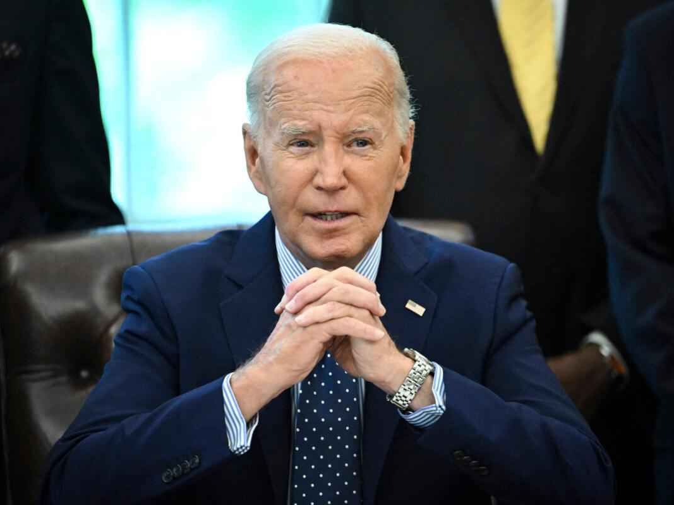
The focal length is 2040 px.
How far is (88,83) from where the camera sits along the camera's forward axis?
532 centimetres

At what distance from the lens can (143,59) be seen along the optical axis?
7.31 metres

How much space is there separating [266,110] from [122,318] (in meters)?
0.78

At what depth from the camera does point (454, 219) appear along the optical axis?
5922mm

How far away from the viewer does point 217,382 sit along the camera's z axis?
3.67m

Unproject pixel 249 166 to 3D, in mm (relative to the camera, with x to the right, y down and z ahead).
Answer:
(-183, -180, 4246)

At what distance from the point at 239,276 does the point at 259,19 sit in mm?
3329

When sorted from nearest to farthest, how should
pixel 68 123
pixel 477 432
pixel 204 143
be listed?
pixel 477 432, pixel 68 123, pixel 204 143

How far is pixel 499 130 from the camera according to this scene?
234 inches

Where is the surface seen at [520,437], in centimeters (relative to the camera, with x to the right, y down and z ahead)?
(33, 33, 366)

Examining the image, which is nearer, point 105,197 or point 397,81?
point 397,81

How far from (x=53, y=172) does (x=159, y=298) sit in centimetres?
120

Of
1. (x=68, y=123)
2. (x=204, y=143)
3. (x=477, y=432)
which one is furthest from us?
(x=204, y=143)

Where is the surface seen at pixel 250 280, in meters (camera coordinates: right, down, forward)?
(-0.18, 0.06, 4.25)

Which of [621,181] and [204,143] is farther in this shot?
[204,143]

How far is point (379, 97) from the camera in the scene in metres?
3.98

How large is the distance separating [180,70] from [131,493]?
3.93 m

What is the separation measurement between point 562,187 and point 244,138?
1983 mm

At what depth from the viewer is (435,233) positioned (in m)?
4.89

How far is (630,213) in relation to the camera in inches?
211

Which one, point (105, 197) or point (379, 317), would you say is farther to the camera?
point (105, 197)

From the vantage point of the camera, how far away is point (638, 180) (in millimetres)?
5437

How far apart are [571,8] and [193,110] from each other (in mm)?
1830
